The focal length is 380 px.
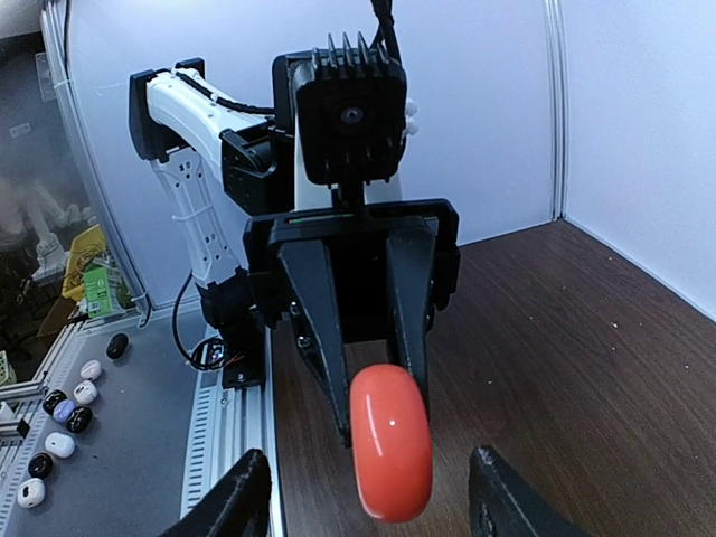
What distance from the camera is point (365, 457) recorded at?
0.09 meters

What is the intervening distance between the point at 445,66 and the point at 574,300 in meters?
0.51

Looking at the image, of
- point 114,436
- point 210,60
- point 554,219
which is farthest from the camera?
point 554,219

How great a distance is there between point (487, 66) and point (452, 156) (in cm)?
21.2

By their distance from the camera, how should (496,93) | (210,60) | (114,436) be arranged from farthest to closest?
(496,93) → (210,60) → (114,436)

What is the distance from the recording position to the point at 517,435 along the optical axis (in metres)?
0.39

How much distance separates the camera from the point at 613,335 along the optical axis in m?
0.49

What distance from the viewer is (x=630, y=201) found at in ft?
2.07

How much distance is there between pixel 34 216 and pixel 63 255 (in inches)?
7.15

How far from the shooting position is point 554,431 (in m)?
0.38

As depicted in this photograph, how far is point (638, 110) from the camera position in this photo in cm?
54.1

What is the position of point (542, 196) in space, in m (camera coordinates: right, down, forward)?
(0.446, -0.174, 0.866)

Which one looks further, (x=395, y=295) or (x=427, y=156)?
(x=427, y=156)

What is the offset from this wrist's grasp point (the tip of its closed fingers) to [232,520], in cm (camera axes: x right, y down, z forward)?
(-2.9, -0.2, -2.9)

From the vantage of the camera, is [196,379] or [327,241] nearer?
[327,241]

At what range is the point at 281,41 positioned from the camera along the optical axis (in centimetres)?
59.3

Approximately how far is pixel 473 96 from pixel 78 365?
39.39 inches

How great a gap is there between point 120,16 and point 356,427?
0.77 metres

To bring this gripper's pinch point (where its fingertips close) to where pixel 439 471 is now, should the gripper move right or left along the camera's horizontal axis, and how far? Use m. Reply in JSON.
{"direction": "right", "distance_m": 0.082}

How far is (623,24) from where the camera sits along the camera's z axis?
1.616 ft

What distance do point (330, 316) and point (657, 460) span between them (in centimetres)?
43.3

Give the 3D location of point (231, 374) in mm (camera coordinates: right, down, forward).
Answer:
(-205, 167, 549)

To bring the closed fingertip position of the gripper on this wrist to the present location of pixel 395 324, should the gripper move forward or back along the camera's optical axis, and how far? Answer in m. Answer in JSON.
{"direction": "forward", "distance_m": 0.054}

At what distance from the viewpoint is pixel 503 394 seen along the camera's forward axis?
0.45 meters

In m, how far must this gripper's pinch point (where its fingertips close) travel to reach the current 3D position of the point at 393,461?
0.01

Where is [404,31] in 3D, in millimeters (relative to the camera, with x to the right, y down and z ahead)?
(79, -447, 628)

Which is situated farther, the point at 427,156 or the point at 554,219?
the point at 554,219
